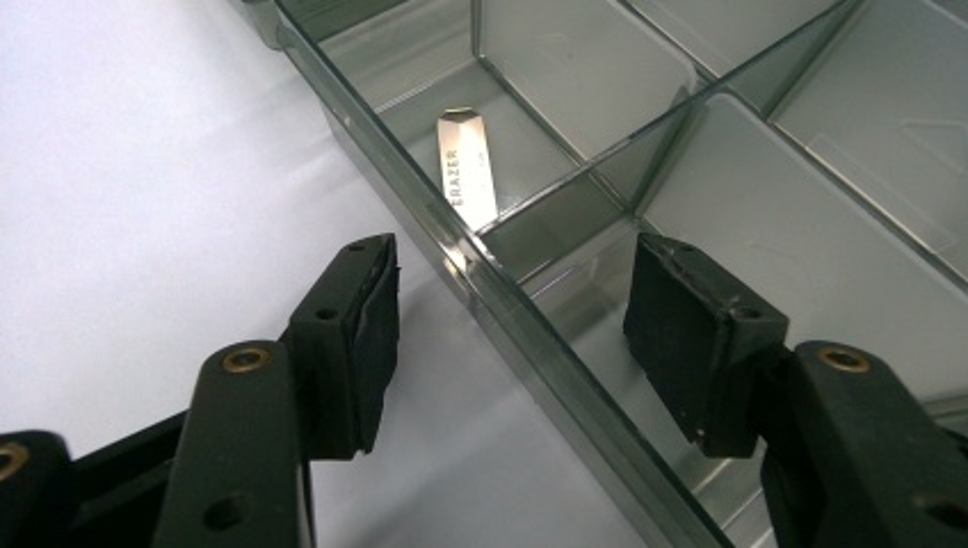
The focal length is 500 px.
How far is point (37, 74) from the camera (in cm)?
13.6
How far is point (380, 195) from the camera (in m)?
0.120
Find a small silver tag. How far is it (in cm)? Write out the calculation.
Pixel: (464, 160)
Edges: (441, 173), (488, 166)
Size in pixels = √((488 − 441)² + (173 − 166)²) = 48 px
Real size ≈ 1.1 cm
Depth = focal length × real size ÷ size in pixels = 500 × 1.1 ÷ 48 = 11.5 cm
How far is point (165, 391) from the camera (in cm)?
10.3
